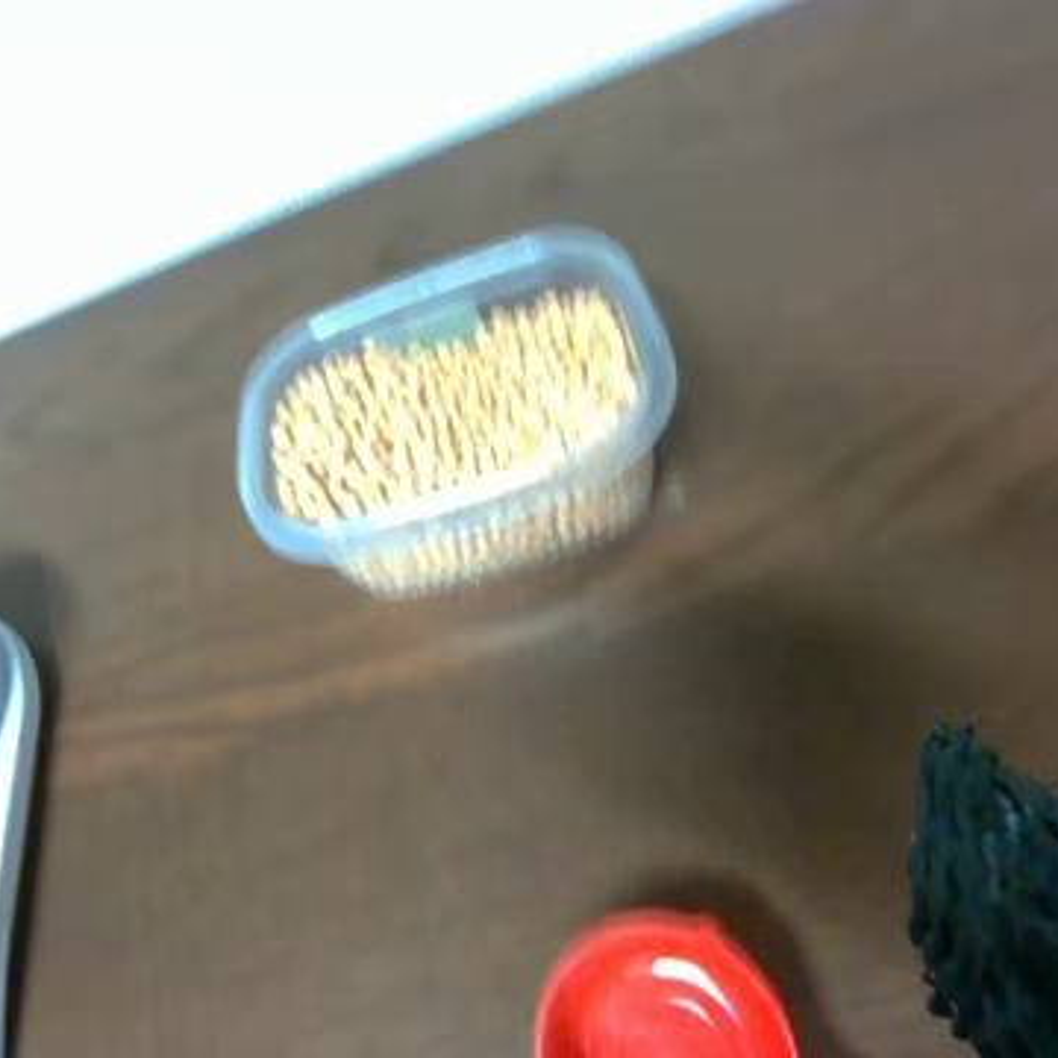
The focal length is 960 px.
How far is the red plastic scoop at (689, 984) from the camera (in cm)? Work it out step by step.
Actual size ≈ 5.6 cm
Edge pixels: (548, 984), (768, 984)
Apparent size = 768 − 548 = 220 px
Distance = focal length × actual size ÷ apparent size = 960 × 5.6 ÷ 220 = 24.4 cm
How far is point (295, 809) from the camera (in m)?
0.354
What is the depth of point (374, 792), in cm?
34.6
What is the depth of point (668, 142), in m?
0.493
